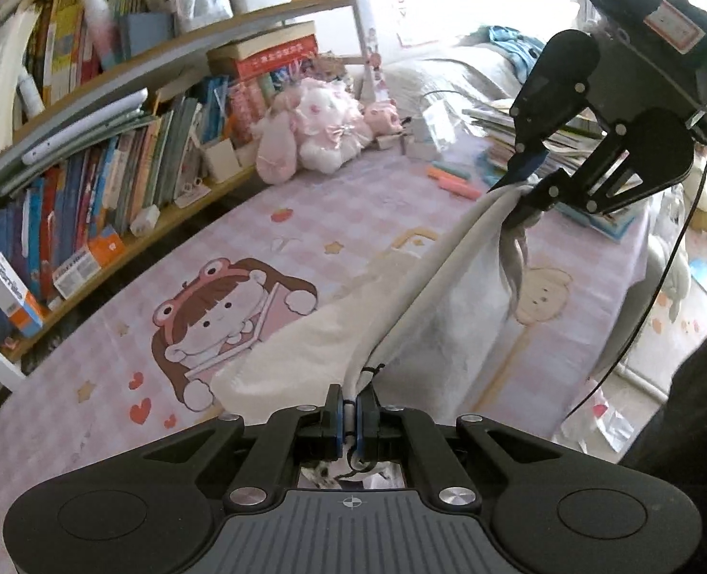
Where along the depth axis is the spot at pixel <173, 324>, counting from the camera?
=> 42.6 centimetres
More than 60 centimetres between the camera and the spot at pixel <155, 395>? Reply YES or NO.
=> NO
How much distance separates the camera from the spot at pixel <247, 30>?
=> 55.9 centimetres
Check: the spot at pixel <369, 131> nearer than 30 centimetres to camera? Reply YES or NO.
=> NO
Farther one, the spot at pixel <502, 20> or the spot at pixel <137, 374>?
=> the spot at pixel <502, 20>
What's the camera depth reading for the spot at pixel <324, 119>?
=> 58.6 centimetres
